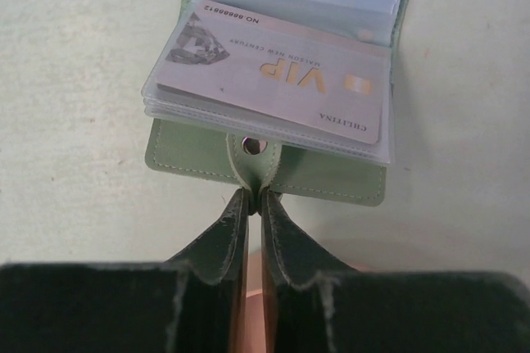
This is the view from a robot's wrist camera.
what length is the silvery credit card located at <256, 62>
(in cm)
Around 8.5 cm
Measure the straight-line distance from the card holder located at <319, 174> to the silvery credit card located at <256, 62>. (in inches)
Around 2.1 in
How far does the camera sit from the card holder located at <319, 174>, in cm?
Around 15.1 cm
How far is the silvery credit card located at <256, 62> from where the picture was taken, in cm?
Around 14.1 cm
